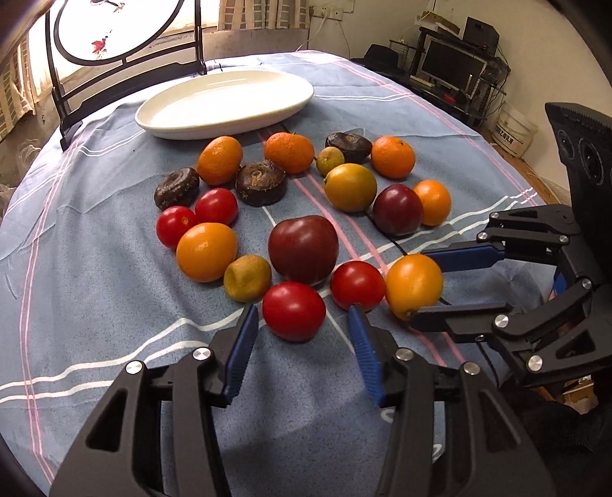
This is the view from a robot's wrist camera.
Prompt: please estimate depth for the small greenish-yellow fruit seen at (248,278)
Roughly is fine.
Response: 120 mm

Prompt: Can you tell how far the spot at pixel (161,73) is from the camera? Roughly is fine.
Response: 328 mm

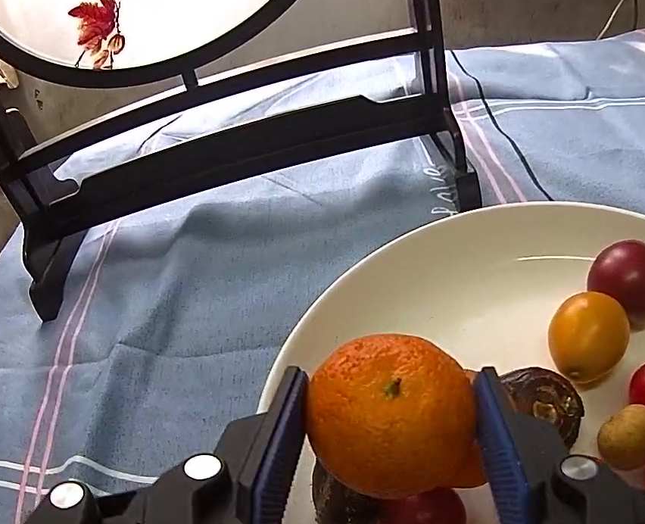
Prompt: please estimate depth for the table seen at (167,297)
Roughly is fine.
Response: 292 mm

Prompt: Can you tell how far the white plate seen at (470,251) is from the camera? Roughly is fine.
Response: 237 mm

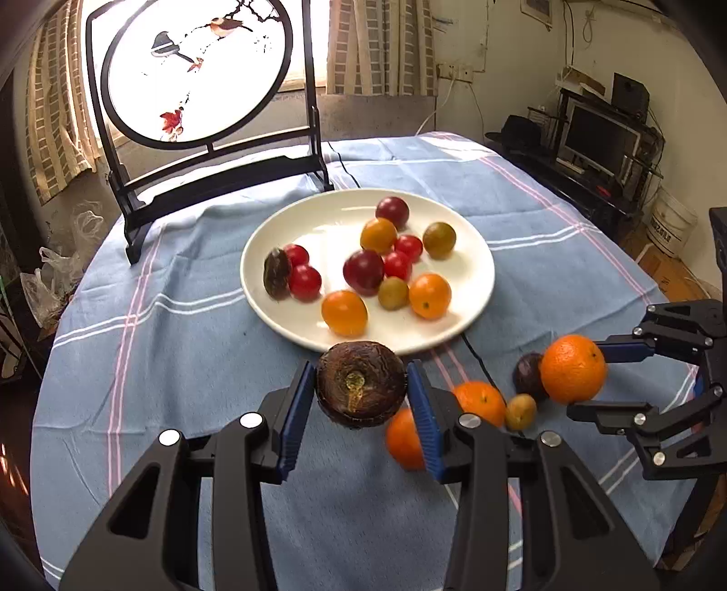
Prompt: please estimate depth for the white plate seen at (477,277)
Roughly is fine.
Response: 257 mm

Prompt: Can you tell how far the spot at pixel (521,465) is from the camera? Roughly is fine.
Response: 61 mm

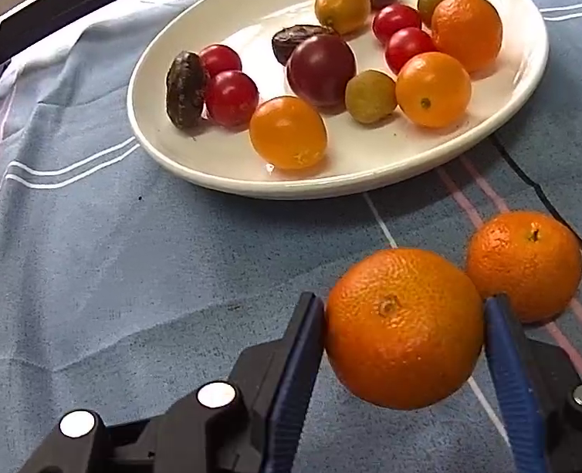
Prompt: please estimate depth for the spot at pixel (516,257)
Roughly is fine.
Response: 148 mm

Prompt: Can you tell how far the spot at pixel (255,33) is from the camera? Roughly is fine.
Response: 326 mm

